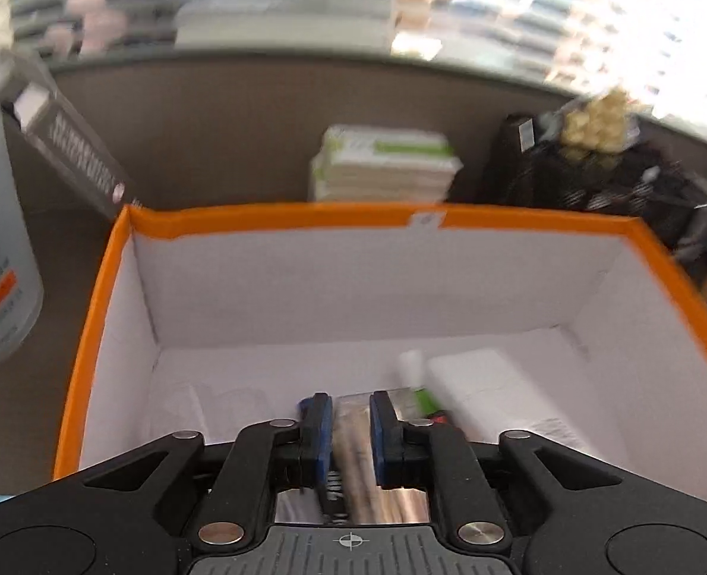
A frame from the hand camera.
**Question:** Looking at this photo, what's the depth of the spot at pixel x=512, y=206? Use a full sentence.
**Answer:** From where the picture was taken, the spot at pixel x=512, y=206 is about 312mm away.

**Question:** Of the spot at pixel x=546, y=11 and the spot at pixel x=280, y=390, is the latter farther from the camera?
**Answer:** No

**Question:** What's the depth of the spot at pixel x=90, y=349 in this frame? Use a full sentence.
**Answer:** Seen from the camera, the spot at pixel x=90, y=349 lies at a depth of 133mm.

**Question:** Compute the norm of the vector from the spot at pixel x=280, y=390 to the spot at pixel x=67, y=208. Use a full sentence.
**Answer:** The spot at pixel x=280, y=390 and the spot at pixel x=67, y=208 sit about 261mm from each other.

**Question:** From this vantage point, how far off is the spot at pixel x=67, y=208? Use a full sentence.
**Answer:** From the lens, the spot at pixel x=67, y=208 is about 327mm away.

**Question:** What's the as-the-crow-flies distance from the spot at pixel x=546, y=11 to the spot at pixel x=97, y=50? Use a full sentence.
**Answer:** The spot at pixel x=97, y=50 lies at a distance from the spot at pixel x=546, y=11 of about 344mm.

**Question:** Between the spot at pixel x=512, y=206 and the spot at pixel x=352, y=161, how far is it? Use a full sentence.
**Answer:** The spot at pixel x=352, y=161 and the spot at pixel x=512, y=206 sit about 122mm from each other.

